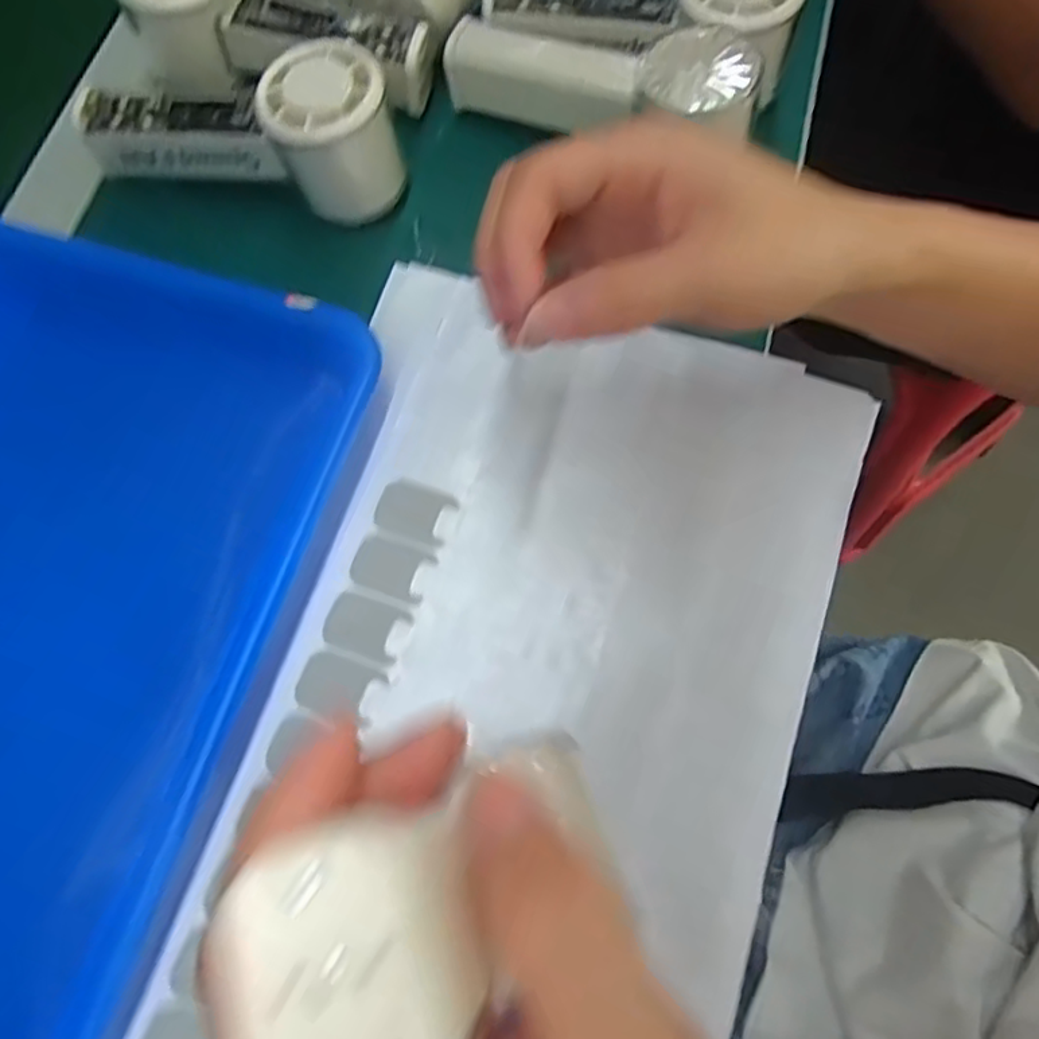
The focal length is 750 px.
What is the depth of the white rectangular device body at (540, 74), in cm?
36.9
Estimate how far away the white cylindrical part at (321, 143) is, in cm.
35.5
